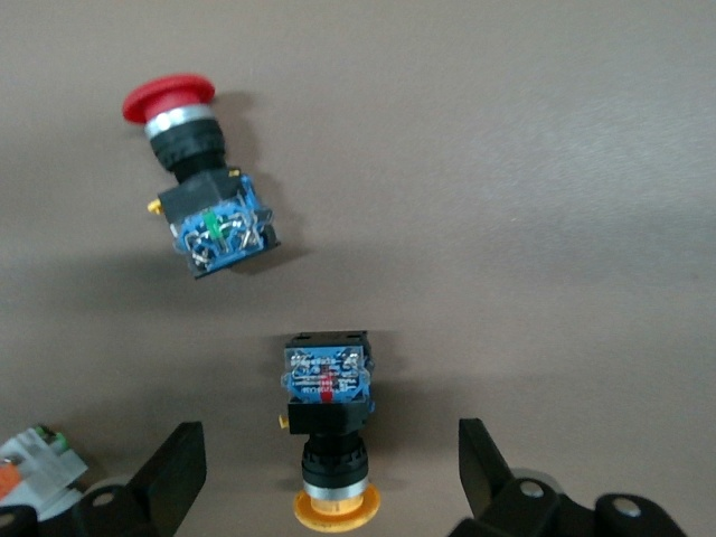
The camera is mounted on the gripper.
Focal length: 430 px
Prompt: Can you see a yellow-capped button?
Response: yes

